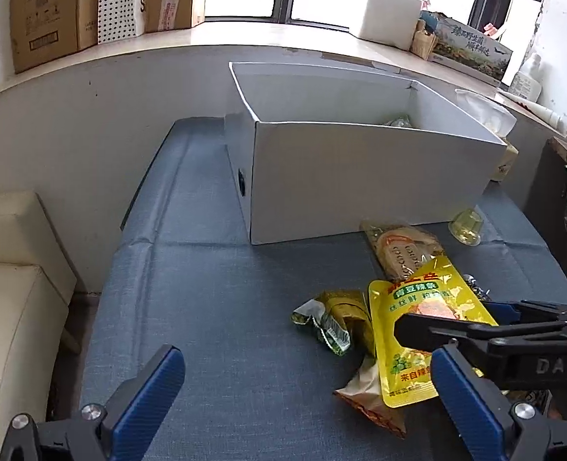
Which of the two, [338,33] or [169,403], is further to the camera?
[338,33]

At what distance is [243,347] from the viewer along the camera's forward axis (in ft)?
0.659

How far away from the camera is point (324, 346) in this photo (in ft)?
0.678

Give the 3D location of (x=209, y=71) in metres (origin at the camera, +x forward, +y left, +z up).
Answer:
(0.427, 0.123, 0.258)

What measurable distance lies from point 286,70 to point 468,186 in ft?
0.875

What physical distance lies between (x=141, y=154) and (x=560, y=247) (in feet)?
4.682

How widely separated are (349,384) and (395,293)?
0.264 ft

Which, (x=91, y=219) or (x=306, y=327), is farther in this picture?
(x=91, y=219)

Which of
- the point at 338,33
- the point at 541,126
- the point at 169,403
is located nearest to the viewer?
the point at 169,403

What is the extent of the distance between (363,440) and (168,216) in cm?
26.5

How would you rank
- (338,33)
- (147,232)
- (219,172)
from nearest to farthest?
(147,232)
(219,172)
(338,33)

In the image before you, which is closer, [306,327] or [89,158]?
[306,327]

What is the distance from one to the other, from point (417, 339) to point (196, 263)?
0.188 metres

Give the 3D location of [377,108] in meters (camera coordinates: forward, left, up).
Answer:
(0.418, -0.139, 0.192)

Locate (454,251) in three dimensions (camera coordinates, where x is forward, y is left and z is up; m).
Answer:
(0.296, -0.192, -0.020)

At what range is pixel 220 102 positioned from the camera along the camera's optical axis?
1.531 feet

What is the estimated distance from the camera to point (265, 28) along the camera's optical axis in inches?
24.77

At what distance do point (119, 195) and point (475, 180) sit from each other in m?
0.633

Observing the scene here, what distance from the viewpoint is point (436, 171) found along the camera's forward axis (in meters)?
0.264

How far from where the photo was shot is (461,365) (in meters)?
0.079

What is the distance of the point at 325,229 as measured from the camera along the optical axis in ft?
0.926

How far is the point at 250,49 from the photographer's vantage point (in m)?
0.408

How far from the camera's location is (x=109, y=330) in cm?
19.6
